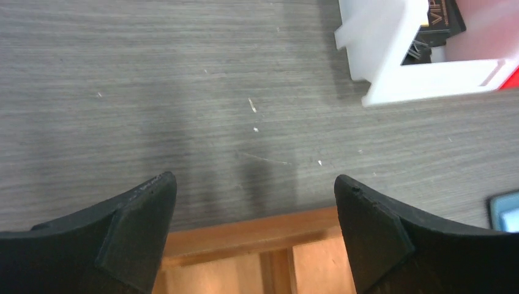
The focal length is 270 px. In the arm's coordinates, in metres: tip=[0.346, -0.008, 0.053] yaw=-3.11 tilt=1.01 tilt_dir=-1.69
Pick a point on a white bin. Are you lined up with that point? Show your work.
White bin: pixel (379, 49)
Where the gripper would land, going straight down: (243, 180)
Gap right in the image ~ 0.079 m
Gap up in the image ~ 0.083 m
Image right, in the arm's axes = (cos(yaw), sin(yaw)) = (cos(-3.11), sin(-3.11)) = (-1.000, -0.032)
Image up, in the arm's axes = (-sin(yaw), cos(yaw)) = (0.032, -1.000)
Move = gap right * image right + gap up * image up = 0.079 * (-1.000, -0.032) + 0.083 * (0.032, -1.000) = (-0.076, -0.086) m
Target = tip + move = (0.346, -0.008) + (-0.076, -0.086) = (0.270, -0.094) m
Distance to move = sqrt((-0.076)**2 + (-0.086)**2) = 0.115 m
Lined up (within 0.02 m)? 0.115 >= 0.02, so no
